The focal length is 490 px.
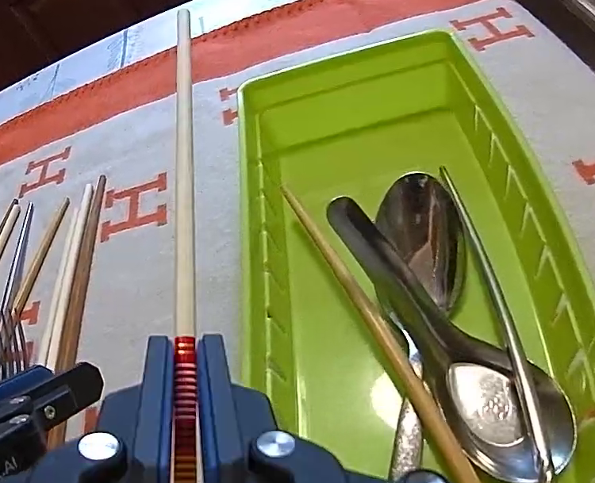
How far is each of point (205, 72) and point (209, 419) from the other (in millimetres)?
316

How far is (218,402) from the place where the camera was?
0.092 meters

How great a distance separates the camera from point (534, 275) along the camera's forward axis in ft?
0.586

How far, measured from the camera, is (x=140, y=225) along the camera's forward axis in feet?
0.896

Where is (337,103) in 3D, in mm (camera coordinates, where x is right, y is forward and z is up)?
(23, 253, 73)

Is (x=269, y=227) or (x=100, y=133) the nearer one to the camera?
(x=269, y=227)

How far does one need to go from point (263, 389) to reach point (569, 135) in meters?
0.200

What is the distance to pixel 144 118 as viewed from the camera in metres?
0.339

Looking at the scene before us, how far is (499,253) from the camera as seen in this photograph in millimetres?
200

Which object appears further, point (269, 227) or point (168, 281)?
point (168, 281)

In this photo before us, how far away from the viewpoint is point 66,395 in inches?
6.54

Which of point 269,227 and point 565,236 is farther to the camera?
point 269,227

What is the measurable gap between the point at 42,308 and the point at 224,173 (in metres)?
0.136

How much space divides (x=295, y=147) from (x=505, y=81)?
0.135m

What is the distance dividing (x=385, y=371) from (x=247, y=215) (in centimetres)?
8.2

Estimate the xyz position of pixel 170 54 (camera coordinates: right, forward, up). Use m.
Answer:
(-0.106, 0.390, 0.164)

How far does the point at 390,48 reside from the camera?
235 millimetres

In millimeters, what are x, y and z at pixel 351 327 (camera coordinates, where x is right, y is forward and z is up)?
(23, 200, -36)

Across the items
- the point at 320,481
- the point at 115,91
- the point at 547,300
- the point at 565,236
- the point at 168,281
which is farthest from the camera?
the point at 115,91

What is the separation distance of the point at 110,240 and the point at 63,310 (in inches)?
2.05

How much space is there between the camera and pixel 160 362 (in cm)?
10.3

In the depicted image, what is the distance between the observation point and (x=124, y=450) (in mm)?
75

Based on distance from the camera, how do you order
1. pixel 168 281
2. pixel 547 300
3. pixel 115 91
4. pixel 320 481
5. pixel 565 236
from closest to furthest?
pixel 320 481 → pixel 565 236 → pixel 547 300 → pixel 168 281 → pixel 115 91
